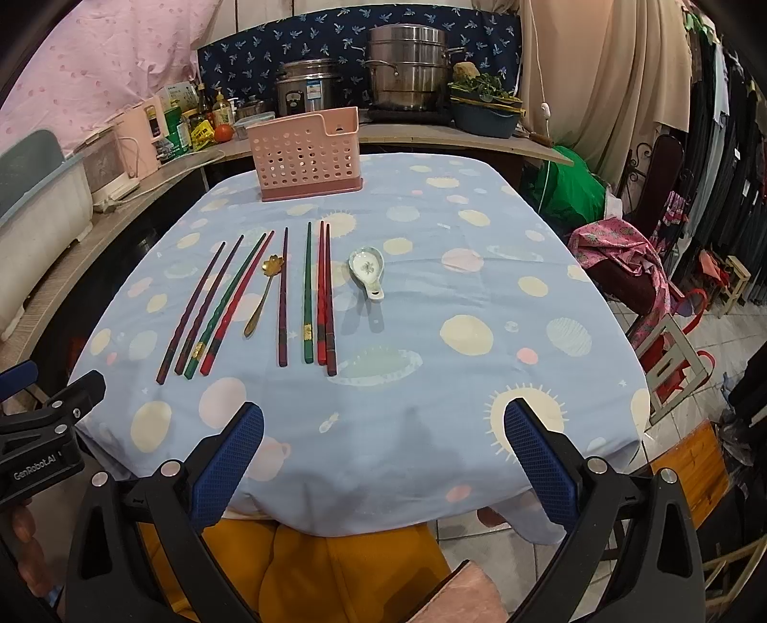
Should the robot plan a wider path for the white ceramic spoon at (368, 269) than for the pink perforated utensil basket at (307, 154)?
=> No
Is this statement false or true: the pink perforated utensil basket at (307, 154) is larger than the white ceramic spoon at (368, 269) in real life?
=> True
